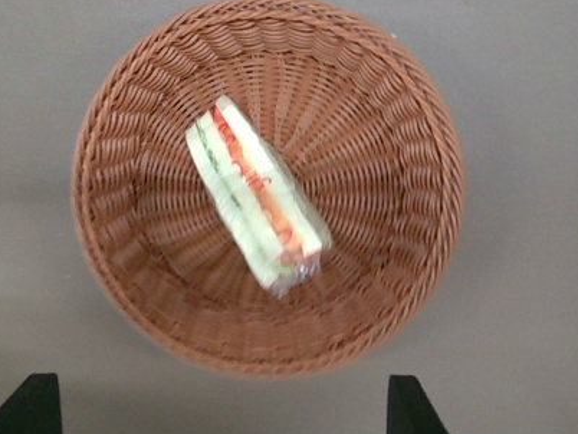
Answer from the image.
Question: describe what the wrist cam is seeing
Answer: A wrapped sandwich lies in a round woven basket on a plain grey surface, with two dark gripper fingertips at the bottom edge.

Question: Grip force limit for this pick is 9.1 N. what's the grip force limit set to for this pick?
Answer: The grip force limit is 9.1 N.

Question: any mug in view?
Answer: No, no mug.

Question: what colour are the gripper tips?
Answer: Black

Question: Straight-line distance, the sandwich seen at [255, 214] to the round reddish-brown wicker basket seen at [115, 211], in inches?
Answer: 5 inches

Question: Which of these two is further from the camera: the sandwich seen at [255, 214], the round reddish-brown wicker basket seen at [115, 211]?
Answer: The round reddish-brown wicker basket

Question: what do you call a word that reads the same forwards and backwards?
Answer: It's called a palindrome.

